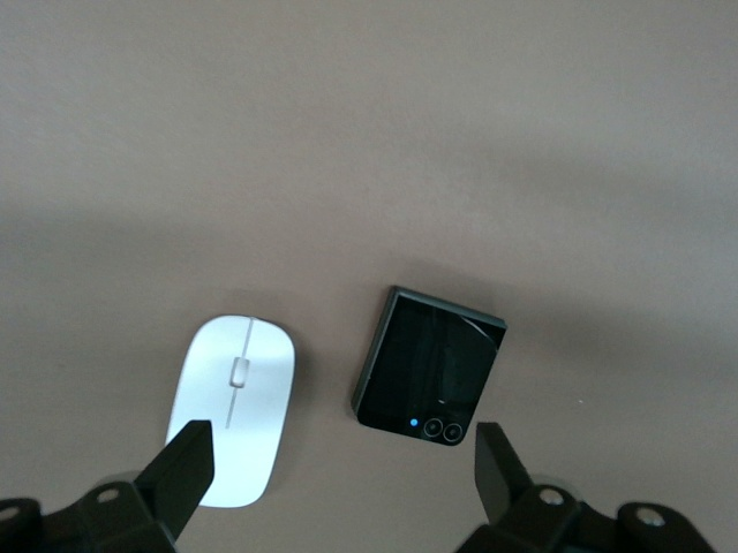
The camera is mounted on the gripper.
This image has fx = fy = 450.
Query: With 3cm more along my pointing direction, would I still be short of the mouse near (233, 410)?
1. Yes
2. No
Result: 1
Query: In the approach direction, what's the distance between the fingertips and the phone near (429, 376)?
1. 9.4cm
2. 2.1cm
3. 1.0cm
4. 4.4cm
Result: 1
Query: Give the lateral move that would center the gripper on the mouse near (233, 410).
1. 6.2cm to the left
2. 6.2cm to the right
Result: 1
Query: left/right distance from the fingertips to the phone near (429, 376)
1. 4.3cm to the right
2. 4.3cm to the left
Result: 1
